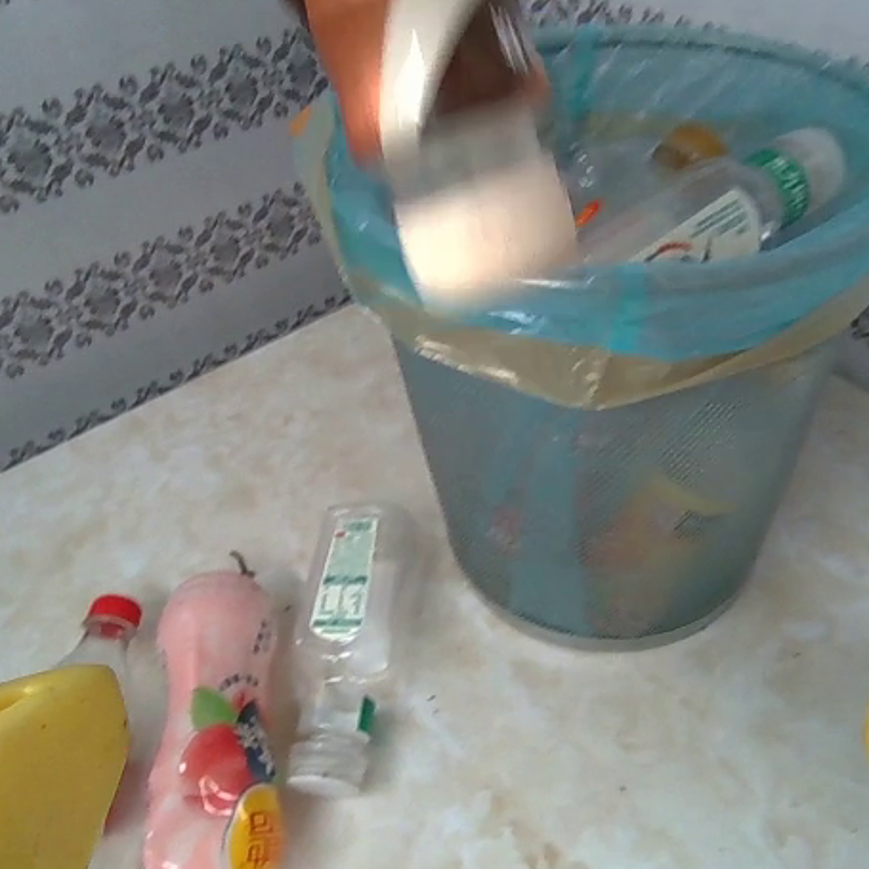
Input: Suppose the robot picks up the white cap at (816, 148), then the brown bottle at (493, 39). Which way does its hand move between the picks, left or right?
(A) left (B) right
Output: A
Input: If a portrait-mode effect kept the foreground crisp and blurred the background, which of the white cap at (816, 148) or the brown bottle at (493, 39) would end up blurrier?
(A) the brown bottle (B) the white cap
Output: B
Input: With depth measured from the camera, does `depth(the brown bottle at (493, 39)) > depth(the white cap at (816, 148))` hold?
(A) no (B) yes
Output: A
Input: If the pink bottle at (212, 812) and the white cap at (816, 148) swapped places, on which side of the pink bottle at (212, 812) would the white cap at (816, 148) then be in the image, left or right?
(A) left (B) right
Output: A
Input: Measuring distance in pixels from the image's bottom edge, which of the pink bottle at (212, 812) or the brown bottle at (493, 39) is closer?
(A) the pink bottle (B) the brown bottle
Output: A
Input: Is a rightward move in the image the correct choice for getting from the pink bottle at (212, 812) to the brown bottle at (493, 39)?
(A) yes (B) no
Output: A
